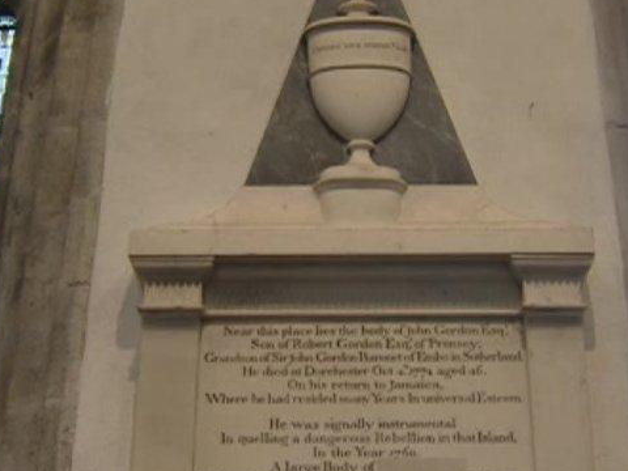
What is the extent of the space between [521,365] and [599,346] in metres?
0.35

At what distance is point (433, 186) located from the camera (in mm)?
4709

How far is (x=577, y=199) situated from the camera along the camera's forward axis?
472 centimetres

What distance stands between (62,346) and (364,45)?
1.55 m

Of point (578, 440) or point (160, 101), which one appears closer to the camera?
point (578, 440)

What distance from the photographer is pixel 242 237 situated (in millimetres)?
4370

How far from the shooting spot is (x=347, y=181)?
460 cm

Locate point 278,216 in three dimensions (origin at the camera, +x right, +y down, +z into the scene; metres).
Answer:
(-0.13, -0.07, 4.63)

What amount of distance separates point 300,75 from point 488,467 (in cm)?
171

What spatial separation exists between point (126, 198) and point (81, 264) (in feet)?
1.00

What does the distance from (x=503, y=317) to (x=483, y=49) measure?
1.22m

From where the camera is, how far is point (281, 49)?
5064 mm

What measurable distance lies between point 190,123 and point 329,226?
2.65 ft

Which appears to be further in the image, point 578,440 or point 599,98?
point 599,98

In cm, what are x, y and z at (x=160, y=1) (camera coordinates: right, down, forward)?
(-60, -92, 518)

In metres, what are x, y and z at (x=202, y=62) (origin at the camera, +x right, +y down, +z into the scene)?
(-0.43, -0.67, 5.04)

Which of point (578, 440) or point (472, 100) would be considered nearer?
point (578, 440)

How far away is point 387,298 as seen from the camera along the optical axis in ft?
14.4

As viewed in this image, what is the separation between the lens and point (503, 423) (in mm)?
4181

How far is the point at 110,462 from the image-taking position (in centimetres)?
431

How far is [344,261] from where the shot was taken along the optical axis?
4.38 m
